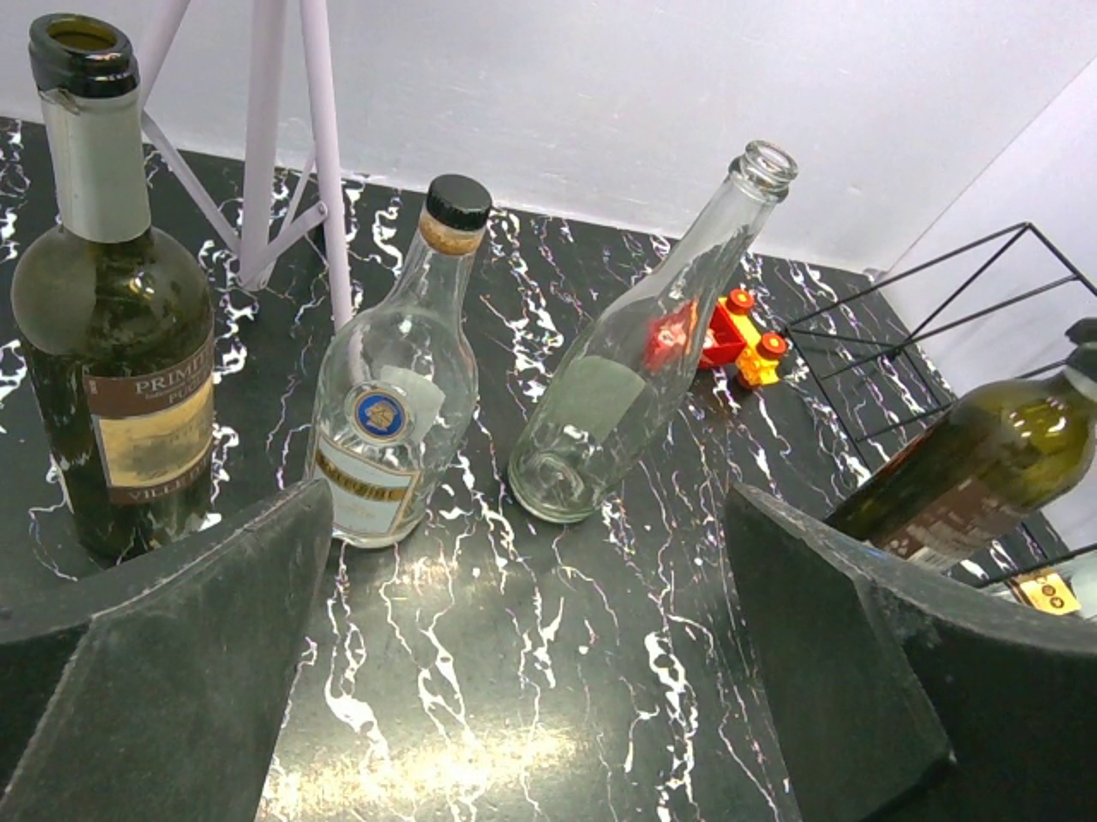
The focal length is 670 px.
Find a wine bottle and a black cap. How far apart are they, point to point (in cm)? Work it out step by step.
Wine bottle: pixel (1007, 449), depth ≈ 35.9 cm
Black cap: pixel (458, 201), depth ≈ 28.8 cm
Gap in the image plane ≈ 30.8 cm
Depth gap = 35.9 - 28.8 = 7.1 cm
Straight-line distance = √(gap in the image plane² + depth gap²) = √(30.8² + 7.1²) = 31.6 cm
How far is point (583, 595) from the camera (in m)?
0.485
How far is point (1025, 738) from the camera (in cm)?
6.1
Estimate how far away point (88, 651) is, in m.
0.068
